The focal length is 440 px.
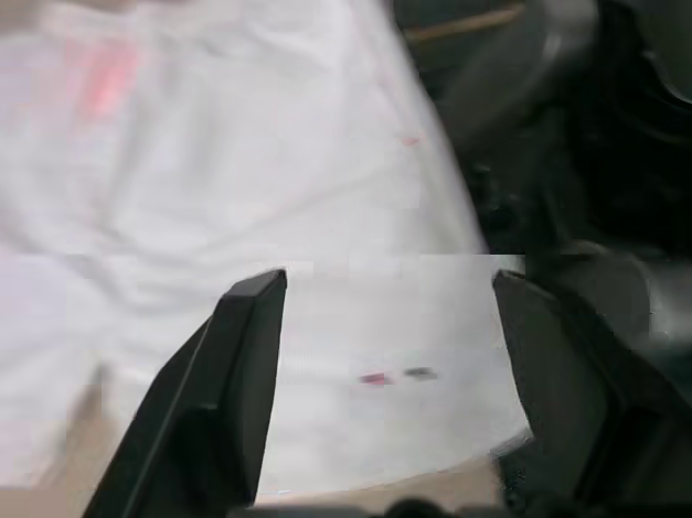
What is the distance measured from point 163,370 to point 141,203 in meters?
0.253

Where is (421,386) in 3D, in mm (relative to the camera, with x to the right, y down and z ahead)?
(37, 64, 216)

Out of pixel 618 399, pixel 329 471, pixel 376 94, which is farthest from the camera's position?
pixel 376 94

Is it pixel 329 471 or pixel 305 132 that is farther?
pixel 305 132

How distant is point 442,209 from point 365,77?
0.104 m

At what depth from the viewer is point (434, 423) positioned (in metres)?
0.210

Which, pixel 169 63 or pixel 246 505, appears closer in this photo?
pixel 246 505

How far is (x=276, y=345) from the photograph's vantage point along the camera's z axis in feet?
0.319

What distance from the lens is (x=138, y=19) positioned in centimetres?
34.3

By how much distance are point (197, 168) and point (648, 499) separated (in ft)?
0.933

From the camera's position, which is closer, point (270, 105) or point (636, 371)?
point (636, 371)

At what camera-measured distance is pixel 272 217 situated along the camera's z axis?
0.865 feet

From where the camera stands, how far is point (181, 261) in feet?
0.878

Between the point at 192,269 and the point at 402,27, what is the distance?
8.18 inches

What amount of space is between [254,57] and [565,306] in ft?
0.947

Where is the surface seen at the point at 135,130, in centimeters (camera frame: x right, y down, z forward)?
(-15.1, -9.2, 30.9)

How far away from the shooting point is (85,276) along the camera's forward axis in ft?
0.919

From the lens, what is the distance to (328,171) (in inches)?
10.37

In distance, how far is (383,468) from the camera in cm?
21.1

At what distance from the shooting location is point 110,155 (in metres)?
0.307

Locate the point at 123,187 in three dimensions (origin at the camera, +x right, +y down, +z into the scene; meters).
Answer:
(-0.154, -0.049, 0.296)

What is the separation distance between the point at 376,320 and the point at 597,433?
0.169 metres

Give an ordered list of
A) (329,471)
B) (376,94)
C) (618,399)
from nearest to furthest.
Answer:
(618,399) → (329,471) → (376,94)
